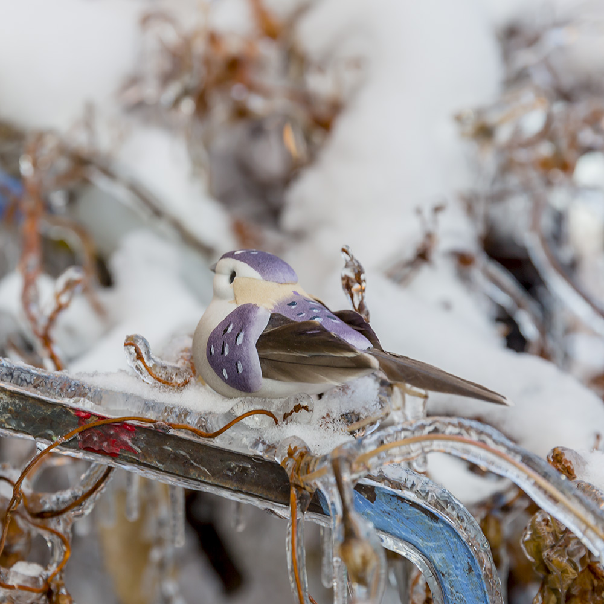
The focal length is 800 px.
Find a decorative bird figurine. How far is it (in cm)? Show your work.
Location: (294, 339)
Opposite edges: (205, 312), (507, 401)
Span in the image = √((507 - 205)² + (401 - 312)²) = 315 px
Real span ≈ 11.0 cm
Depth = focal length × real span / span in the image = 800 × 11.0 / 315 = 27.9 cm
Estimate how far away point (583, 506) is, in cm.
23.9
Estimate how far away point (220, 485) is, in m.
0.28
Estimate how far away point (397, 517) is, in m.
0.28
